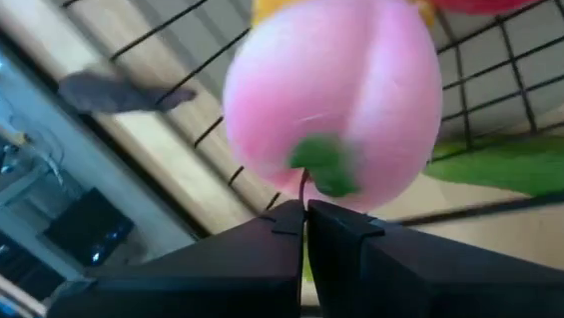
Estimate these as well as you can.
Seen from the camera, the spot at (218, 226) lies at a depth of 18.7 in.
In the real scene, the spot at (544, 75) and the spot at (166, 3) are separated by 11.1 in, point to point.
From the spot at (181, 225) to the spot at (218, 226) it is 2.3 in.
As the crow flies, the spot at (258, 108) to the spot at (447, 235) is 11.0 in.
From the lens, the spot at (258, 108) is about 4.1 in away.
